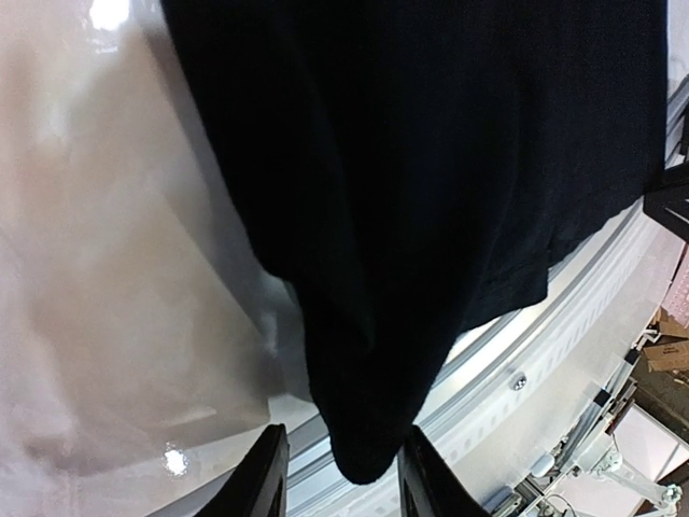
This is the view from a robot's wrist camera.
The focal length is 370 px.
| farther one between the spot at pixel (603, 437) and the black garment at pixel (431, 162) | the spot at pixel (603, 437) |
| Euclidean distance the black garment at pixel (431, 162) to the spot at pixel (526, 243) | 5 centimetres |
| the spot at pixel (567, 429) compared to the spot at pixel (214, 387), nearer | the spot at pixel (214, 387) |
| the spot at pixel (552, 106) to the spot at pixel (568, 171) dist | 3 centimetres |
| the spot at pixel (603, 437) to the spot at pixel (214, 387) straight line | 99 centimetres |
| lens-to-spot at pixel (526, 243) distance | 11 centimetres |
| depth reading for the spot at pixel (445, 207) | 8 centimetres |
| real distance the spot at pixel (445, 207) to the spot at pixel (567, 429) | 61 centimetres |
